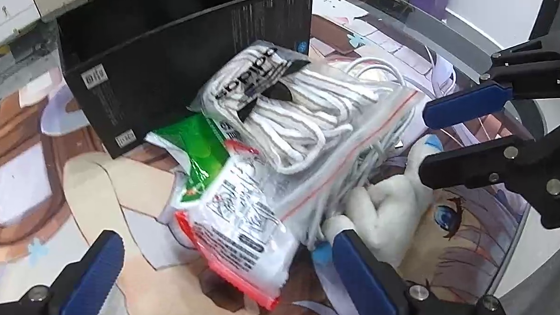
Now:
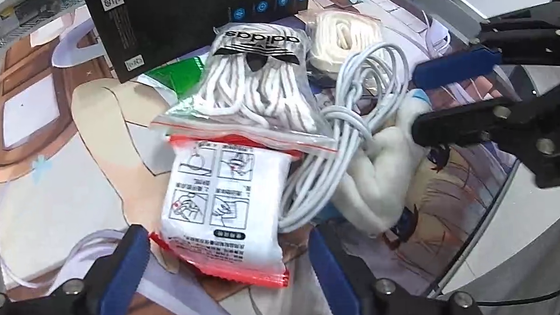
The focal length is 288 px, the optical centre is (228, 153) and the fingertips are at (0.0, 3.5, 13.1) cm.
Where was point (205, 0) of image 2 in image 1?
[198, 63]
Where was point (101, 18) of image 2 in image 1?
[84, 96]
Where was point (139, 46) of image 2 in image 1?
[128, 120]
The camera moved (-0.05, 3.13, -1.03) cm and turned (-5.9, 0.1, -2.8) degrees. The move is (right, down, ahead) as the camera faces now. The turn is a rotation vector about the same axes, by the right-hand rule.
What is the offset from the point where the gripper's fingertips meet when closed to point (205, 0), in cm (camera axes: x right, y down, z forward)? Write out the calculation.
Same point in image 1: (198, 63)
Lens distortion: too large to triangulate
Depth ≈ 17.4 cm
Right of the camera ≈ -1.6 cm
Down from the camera ≈ -10.3 cm
From the fingertips = (right, down, depth) - fingertips = (-1.6, -10.3, 17.4) - (0.0, 3.5, 13.1) = (-1.6, -13.8, 4.3) cm
Between the fingers? no
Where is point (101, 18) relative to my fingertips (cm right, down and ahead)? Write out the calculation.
Same point in image 1: (84, 96)
Lens distortion: too large to triangulate
Depth ≈ 14.5 cm
Right of the camera ≈ -7.6 cm
Down from the camera ≈ -8.0 cm
From the fingertips = (right, down, depth) - fingertips = (-7.6, -8.0, 14.5) - (0.0, 3.5, 13.1) = (-7.6, -11.5, 1.4) cm
Between the fingers? no
